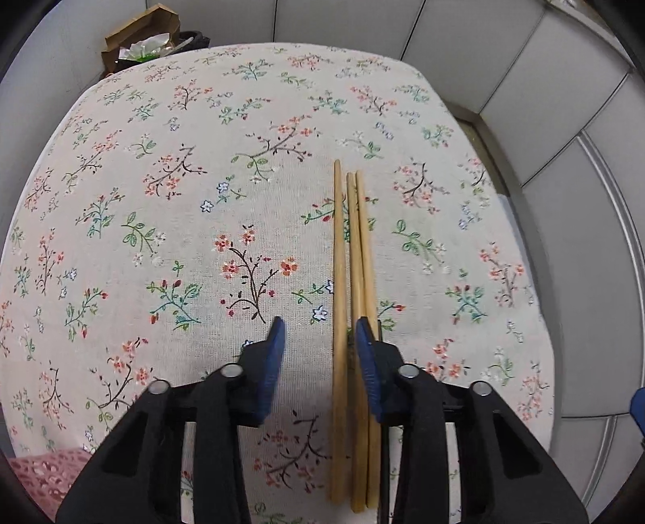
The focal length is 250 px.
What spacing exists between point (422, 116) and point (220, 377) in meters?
0.297

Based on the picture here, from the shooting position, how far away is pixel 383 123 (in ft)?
0.695

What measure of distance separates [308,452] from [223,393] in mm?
85

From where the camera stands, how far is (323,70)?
0.232 meters

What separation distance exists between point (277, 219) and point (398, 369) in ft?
0.389

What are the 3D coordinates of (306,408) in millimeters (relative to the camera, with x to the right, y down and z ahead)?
(-9, 81, 123)

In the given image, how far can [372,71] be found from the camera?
0.815 ft

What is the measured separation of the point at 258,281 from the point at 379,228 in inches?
3.51

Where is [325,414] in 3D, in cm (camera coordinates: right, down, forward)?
(0.1, 8.5, 12.3)

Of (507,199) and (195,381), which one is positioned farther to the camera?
(507,199)

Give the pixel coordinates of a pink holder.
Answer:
(40, 472)

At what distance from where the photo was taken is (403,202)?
0.182 meters

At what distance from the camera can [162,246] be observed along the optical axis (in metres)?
0.141

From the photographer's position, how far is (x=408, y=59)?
56.5 centimetres

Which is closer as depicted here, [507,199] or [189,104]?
[189,104]

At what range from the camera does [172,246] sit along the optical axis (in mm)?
142

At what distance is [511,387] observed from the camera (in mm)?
139

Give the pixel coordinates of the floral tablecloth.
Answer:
(182, 202)
